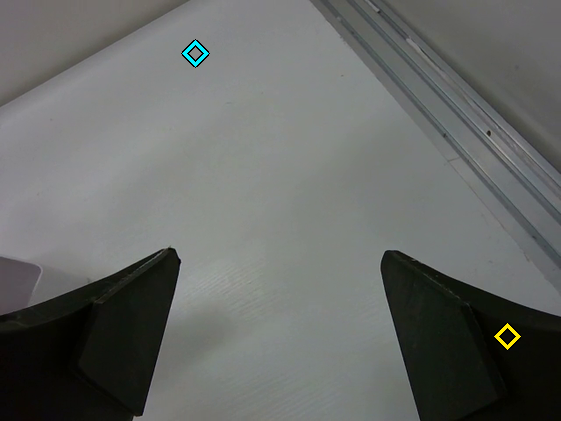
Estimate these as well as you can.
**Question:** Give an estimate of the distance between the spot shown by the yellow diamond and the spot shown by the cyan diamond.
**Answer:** About 541 millimetres apart.

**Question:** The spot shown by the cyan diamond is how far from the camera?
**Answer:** Around 513 millimetres.

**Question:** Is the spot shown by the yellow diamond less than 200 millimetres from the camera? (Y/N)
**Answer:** Y

